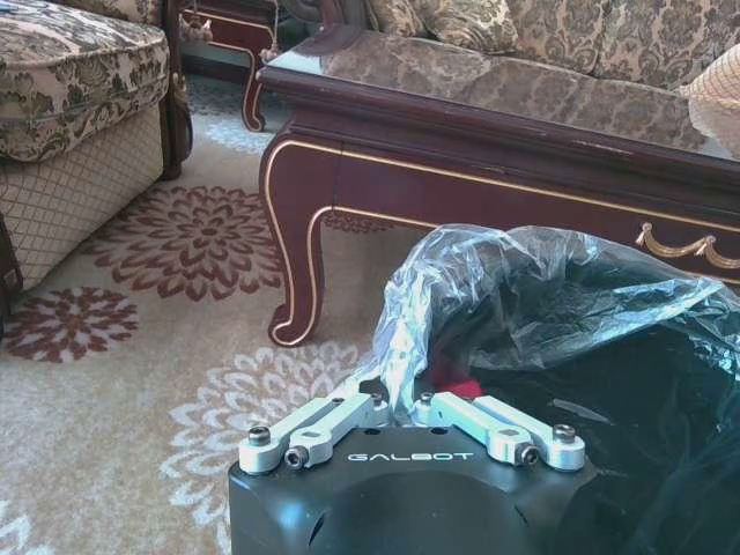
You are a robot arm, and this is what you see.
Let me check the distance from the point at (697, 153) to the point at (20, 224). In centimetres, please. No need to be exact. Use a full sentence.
In the real scene, the point at (697, 153) and the point at (20, 224) are separated by 106 centimetres, point to point.
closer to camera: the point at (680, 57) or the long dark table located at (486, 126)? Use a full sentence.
Of the point at (680, 57) and the long dark table located at (486, 126), the shallower in depth is the long dark table located at (486, 126).
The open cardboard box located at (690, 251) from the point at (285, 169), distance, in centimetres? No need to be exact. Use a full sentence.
I don't see any open cardboard box in this image.
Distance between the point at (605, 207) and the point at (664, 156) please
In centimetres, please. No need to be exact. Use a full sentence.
Taking depth into account, the point at (605, 207) and the point at (664, 156) are 11 centimetres apart.
